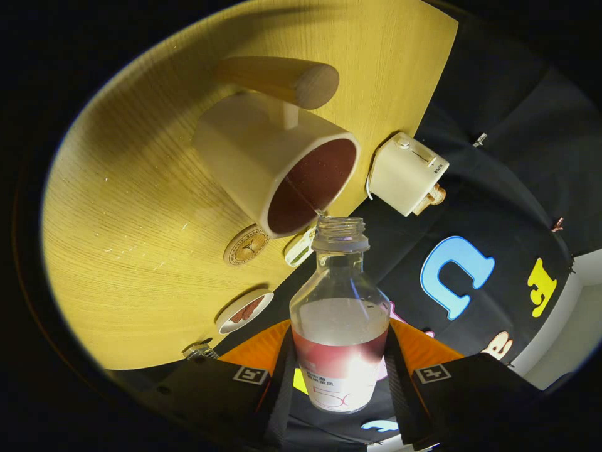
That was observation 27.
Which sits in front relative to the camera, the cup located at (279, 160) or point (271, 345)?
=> cup located at (279, 160)
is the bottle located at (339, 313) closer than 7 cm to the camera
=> no
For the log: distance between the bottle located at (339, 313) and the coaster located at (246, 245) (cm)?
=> 22.7
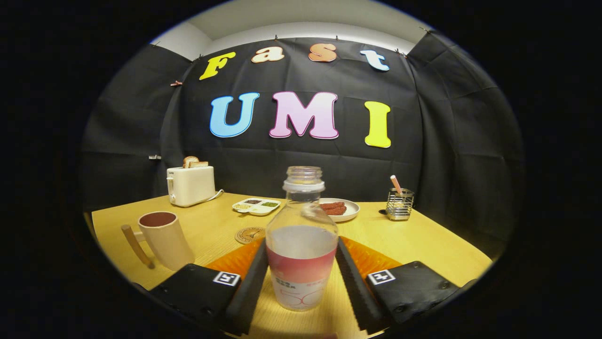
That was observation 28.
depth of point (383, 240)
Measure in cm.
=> 30.3
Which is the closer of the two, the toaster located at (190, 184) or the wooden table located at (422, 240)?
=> wooden table
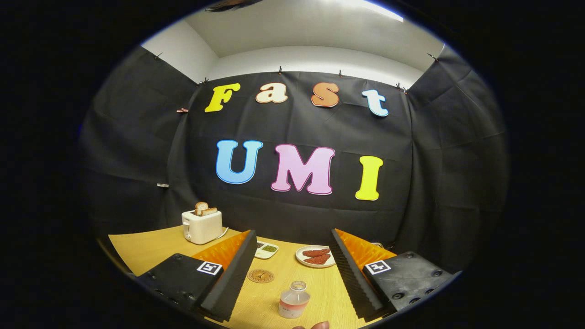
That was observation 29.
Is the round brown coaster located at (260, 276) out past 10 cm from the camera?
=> yes
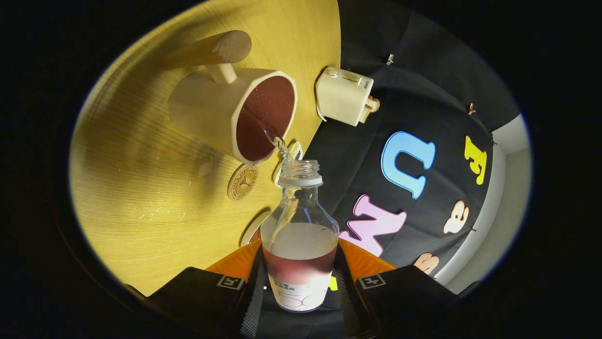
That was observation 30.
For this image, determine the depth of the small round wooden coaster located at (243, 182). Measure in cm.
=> 28.2
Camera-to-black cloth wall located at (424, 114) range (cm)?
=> 65.4
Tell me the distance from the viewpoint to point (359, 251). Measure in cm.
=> 10.3
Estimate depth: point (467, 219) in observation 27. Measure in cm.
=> 63.5
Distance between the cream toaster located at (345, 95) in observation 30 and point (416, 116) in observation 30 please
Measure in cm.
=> 58.7
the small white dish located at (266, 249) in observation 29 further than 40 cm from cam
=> yes
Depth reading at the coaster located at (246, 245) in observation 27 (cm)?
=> 29.6
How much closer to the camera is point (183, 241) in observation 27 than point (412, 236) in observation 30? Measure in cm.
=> 42.0
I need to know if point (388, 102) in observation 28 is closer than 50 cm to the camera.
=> no
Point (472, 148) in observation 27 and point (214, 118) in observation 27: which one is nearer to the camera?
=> point (214, 118) in observation 27
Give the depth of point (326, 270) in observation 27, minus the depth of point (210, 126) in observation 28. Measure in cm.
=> -63.9
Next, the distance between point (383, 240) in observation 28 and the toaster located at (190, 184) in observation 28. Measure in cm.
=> 65.8
